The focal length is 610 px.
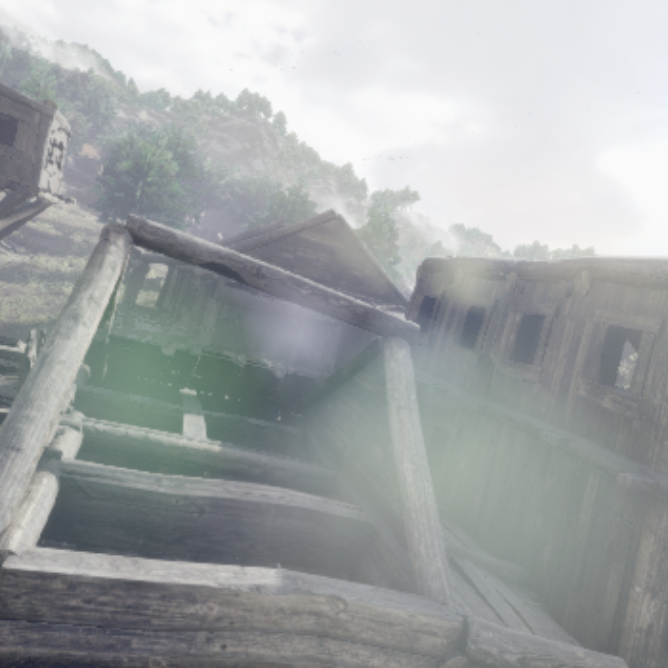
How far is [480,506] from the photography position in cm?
1113

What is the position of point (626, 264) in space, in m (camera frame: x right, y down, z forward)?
(4.57, -1.08, 9.00)

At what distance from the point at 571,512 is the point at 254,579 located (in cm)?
532

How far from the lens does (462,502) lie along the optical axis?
11766mm

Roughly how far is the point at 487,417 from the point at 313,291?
13.9 feet

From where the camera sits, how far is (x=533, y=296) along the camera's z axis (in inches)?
442

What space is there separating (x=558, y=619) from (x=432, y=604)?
351 cm

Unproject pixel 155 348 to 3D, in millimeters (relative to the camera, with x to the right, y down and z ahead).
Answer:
(-3426, 249, 12490)

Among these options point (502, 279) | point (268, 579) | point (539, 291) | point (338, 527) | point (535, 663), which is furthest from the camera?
point (502, 279)

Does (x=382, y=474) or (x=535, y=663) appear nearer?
(x=535, y=663)

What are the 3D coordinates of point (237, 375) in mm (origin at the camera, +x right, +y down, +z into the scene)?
(-1913, 820, 13002)

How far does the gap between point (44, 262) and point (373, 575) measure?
35942 mm

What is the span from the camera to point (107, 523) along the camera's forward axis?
25.8ft

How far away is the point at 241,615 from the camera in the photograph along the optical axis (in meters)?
5.88

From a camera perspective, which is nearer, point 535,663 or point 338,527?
point 535,663

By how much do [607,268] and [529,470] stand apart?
11.8 feet

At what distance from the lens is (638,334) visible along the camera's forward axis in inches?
614

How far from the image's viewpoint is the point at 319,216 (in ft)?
80.6

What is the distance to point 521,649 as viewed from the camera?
660cm

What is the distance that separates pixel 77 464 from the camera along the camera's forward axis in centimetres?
801

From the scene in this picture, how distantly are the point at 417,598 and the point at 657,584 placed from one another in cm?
345

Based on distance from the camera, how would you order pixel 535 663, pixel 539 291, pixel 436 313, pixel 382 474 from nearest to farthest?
pixel 535 663
pixel 382 474
pixel 539 291
pixel 436 313

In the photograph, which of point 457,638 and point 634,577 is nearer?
point 457,638
